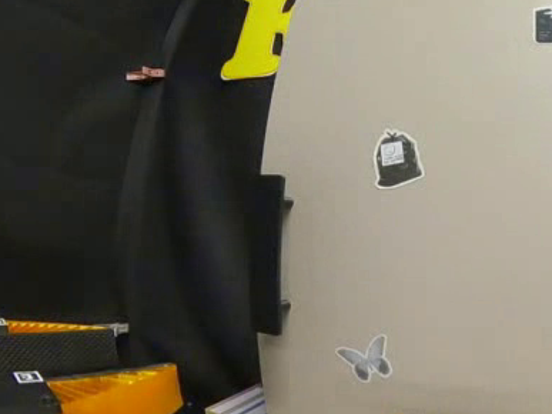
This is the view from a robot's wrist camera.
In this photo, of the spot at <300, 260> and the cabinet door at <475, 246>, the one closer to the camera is the cabinet door at <475, 246>.
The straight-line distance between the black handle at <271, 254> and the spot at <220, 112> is 30.9 inches.
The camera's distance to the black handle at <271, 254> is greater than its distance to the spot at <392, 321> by 2.5 inches.
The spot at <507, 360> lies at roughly 10.7 inches from the camera.
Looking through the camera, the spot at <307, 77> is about 16.1 inches away.
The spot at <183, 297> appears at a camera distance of 44.3 inches.
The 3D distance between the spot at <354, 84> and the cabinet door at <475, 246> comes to 7.3 inches.
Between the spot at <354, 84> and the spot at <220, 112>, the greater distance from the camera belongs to the spot at <220, 112>.
